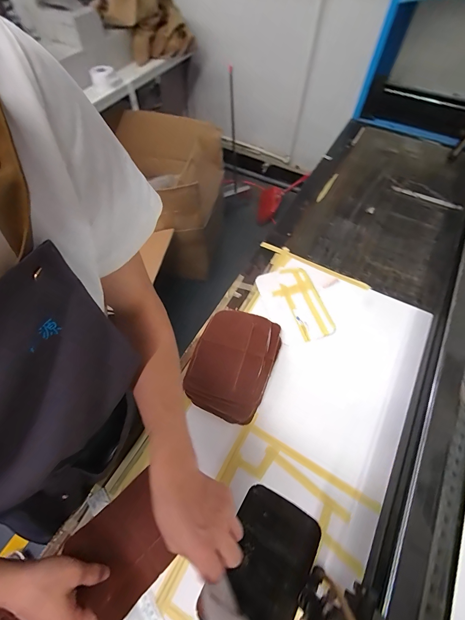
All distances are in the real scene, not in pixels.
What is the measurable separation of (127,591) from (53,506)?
16.0cm

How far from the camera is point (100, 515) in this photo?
1.500 ft

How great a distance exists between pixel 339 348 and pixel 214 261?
36.06 inches

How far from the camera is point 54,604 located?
1.085 feet

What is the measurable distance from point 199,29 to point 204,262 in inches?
49.85

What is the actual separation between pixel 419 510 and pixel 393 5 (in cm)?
128.7

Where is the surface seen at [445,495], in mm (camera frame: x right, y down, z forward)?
(281, 246, 397)

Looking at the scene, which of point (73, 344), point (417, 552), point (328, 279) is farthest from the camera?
point (328, 279)

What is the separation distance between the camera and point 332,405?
0.598 metres

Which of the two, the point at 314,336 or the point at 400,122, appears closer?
the point at 314,336

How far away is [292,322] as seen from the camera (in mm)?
679

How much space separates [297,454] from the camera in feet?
1.752

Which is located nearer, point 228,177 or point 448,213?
point 448,213

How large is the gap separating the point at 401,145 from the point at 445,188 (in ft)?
0.794

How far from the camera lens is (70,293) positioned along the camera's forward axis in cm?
25.7

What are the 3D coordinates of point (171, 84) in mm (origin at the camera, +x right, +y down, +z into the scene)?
(-381, -1376, 1879)

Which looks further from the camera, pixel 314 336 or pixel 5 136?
pixel 314 336

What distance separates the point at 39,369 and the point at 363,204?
0.908 meters

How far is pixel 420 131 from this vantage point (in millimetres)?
1076

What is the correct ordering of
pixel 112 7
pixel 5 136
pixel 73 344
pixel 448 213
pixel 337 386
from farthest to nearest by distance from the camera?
pixel 112 7 > pixel 448 213 > pixel 337 386 > pixel 73 344 > pixel 5 136

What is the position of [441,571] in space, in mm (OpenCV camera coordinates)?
(256, 322, 364)

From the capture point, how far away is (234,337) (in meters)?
0.627

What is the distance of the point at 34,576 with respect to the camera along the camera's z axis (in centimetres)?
33.5
